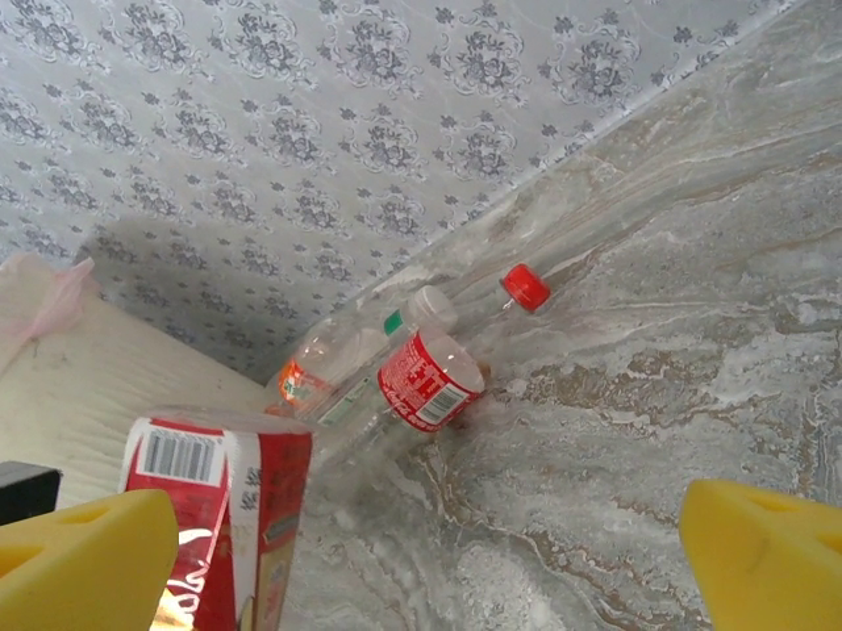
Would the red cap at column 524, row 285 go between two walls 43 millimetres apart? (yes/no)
Yes
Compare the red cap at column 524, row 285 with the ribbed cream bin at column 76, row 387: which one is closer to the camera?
The red cap
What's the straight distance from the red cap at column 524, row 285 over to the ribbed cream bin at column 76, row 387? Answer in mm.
390 millimetres
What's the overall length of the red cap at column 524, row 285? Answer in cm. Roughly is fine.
3 centimetres
